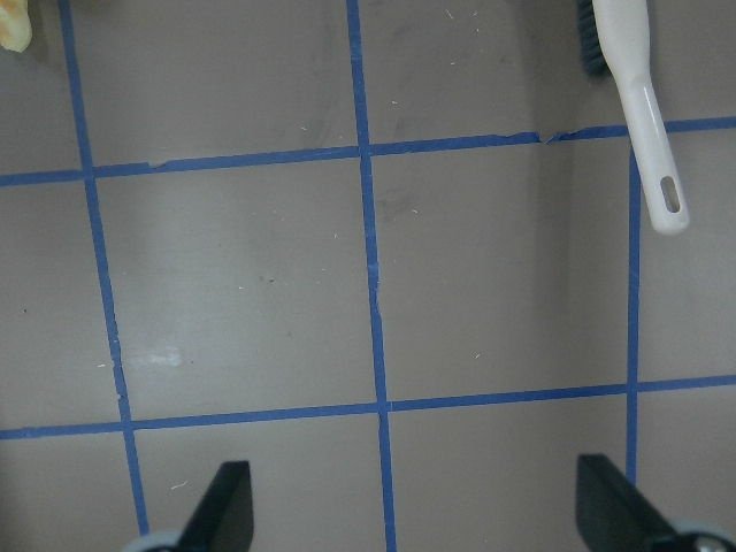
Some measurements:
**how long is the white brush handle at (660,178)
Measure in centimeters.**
around 12.0 cm

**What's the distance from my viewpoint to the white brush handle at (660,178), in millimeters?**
around 392 mm

